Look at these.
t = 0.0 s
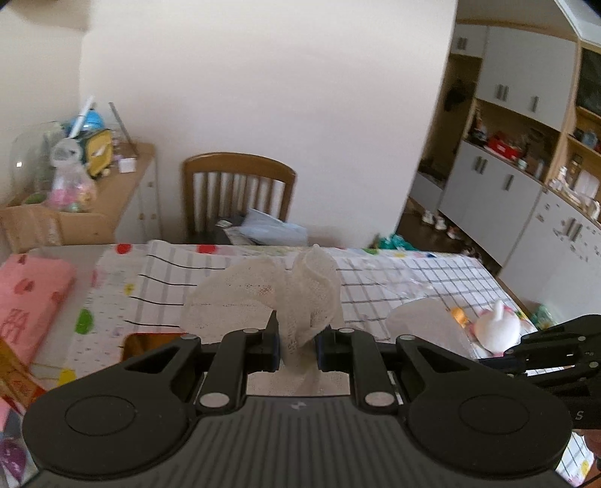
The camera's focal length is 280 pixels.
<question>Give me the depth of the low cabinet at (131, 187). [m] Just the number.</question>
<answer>0.713</answer>
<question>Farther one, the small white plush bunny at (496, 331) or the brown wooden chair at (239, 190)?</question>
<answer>brown wooden chair</answer>
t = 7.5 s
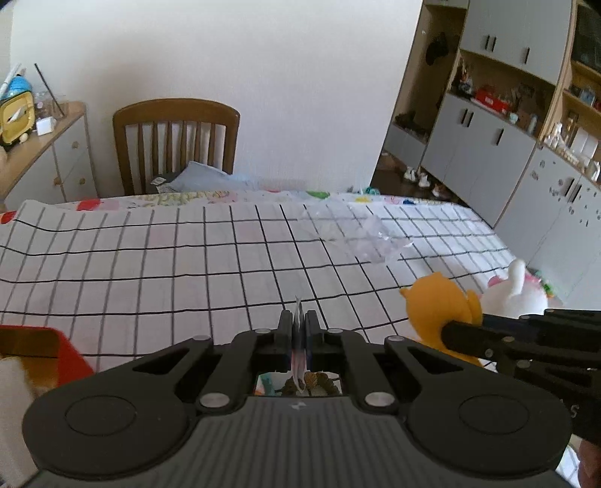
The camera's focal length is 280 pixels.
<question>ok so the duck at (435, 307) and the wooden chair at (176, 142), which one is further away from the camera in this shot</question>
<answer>wooden chair</answer>
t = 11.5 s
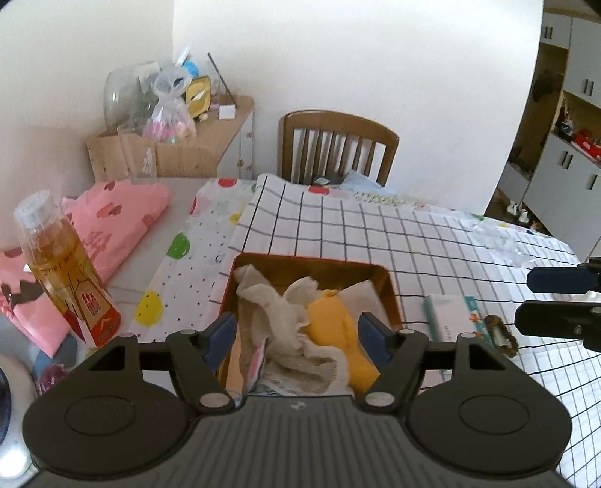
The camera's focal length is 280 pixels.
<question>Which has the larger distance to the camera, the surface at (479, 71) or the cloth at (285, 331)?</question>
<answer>surface at (479, 71)</answer>
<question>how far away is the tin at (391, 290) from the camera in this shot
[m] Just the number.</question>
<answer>0.304</answer>
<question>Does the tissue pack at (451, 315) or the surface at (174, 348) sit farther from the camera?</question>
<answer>tissue pack at (451, 315)</answer>
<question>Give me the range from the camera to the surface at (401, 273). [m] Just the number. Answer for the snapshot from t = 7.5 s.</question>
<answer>0.365</answer>
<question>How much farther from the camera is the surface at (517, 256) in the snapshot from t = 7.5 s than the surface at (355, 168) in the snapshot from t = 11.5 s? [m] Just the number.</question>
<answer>0.524</answer>
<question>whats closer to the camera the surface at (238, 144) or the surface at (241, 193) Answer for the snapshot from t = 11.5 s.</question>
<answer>surface at (241, 193)</answer>
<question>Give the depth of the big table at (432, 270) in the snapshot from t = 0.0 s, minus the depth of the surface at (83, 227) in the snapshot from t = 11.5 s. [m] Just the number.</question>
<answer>0.264</answer>
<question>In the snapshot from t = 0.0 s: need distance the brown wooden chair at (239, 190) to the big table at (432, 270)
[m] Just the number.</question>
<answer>0.823</answer>
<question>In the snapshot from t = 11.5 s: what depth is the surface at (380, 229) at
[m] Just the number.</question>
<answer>0.485</answer>
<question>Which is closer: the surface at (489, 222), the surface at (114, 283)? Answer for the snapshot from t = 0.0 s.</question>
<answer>surface at (114, 283)</answer>
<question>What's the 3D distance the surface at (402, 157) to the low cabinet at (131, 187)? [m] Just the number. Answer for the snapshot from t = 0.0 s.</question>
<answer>1.236</answer>
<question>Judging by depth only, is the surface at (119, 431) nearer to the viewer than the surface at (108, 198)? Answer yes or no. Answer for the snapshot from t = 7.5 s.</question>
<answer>Yes.</answer>
